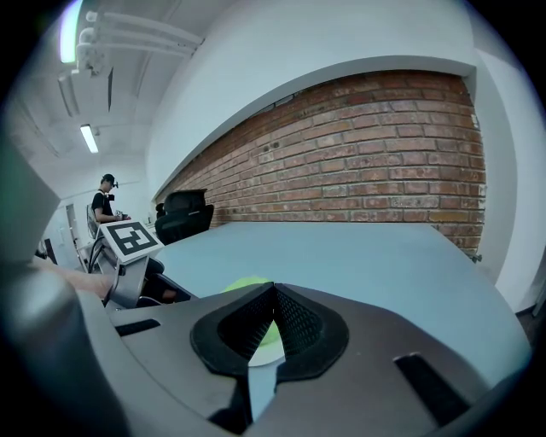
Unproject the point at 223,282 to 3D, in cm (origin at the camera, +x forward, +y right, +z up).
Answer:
(27.2, -11.7, -14.6)

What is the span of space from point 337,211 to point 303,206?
17.0 cm

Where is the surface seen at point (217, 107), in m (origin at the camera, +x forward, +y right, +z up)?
(0.636, -0.370, 0.722)

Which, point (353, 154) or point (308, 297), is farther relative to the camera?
point (353, 154)

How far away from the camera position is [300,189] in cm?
63.0

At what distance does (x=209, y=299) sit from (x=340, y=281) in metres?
0.234

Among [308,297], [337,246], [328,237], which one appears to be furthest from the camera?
[328,237]

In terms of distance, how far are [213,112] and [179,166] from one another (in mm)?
850

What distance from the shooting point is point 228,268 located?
331mm

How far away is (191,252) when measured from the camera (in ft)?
1.551

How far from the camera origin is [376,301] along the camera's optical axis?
14.9 cm

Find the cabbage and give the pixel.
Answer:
(245,283)

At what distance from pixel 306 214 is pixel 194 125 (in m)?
1.117

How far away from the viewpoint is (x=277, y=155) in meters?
0.652

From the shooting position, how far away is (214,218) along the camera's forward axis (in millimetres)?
1166

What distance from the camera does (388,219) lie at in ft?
1.419

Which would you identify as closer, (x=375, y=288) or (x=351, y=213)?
(x=375, y=288)

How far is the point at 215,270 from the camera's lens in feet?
1.071
